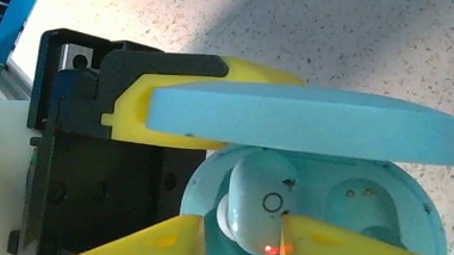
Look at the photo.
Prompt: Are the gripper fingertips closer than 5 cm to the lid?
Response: Yep.

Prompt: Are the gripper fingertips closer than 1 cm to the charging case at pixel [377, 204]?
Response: Nope.

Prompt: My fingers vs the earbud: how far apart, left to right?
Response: From here, 0.2 cm right.

